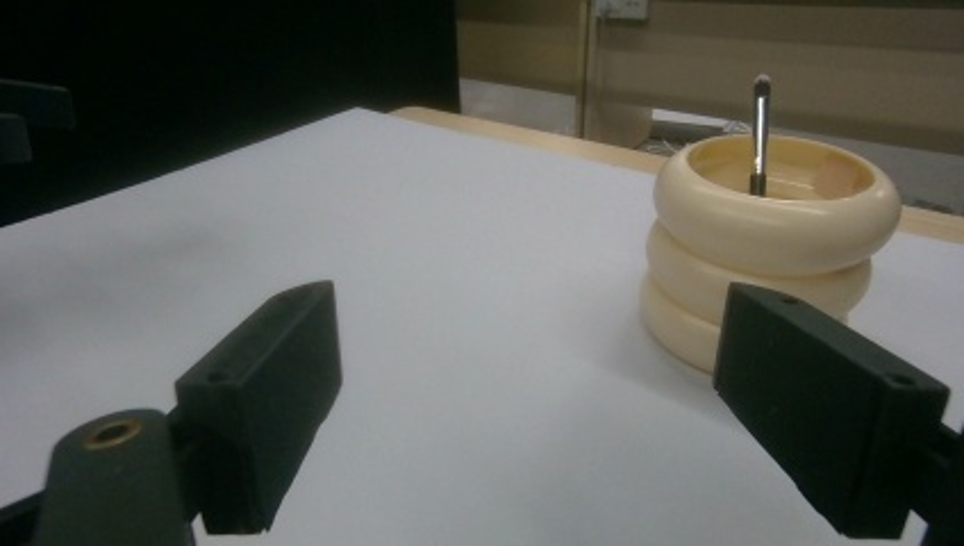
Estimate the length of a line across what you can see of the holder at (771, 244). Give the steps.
True span ≈ 13.0 cm
Edge pixels: (669, 348), (830, 145)
Apparent span = √((830 − 669)² + (348 − 145)²) = 259 px
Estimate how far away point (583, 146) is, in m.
0.584
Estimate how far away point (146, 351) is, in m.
0.302
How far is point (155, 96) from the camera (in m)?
0.846
